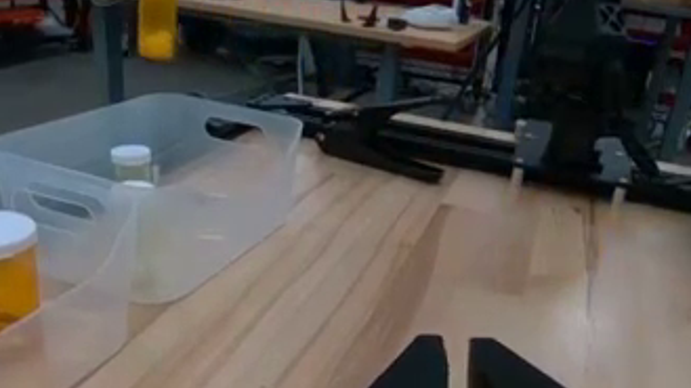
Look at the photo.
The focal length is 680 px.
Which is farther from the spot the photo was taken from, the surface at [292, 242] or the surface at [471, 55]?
The surface at [471, 55].
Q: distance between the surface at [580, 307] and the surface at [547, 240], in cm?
12 centimeters.
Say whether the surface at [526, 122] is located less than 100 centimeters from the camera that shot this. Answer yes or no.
Yes.
